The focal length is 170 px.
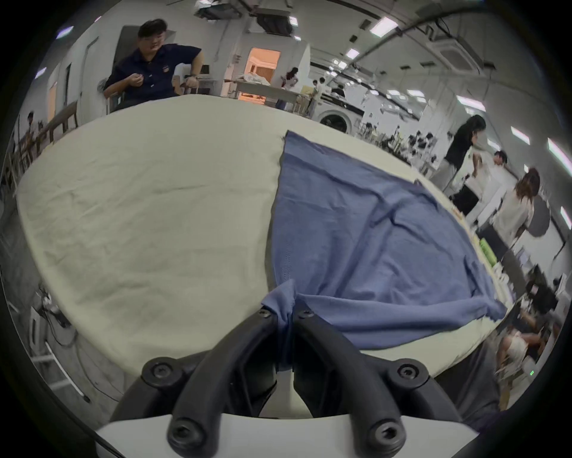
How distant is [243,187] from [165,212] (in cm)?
9.1

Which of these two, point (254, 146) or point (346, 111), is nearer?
point (254, 146)

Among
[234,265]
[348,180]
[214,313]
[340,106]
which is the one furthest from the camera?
[340,106]

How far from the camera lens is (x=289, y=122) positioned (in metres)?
0.571

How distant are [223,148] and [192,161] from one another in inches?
2.83

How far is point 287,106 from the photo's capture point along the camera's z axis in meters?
4.389

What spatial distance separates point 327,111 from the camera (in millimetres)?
1669

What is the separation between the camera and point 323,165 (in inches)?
11.52

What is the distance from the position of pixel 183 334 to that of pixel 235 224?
0.099 meters

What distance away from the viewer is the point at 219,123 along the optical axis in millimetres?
350

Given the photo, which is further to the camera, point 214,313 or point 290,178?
point 290,178

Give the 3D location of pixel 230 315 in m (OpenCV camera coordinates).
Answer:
(-0.038, 0.058, 0.100)

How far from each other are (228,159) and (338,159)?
0.823ft

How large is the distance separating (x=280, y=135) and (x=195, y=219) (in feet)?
1.148

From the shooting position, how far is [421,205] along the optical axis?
363 mm

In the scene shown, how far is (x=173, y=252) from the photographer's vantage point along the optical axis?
0.365 feet

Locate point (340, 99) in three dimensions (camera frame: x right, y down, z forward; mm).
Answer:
(652, -1569, 1573)

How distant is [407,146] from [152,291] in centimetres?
679.1

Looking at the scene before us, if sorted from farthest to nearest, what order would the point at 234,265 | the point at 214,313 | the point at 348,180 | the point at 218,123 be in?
the point at 218,123 → the point at 348,180 → the point at 234,265 → the point at 214,313

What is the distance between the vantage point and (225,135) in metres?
0.296

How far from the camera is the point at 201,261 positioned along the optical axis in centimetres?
11.6

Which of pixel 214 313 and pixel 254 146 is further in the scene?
pixel 254 146

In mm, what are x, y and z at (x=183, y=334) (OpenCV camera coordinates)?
(-64, 66, 79)
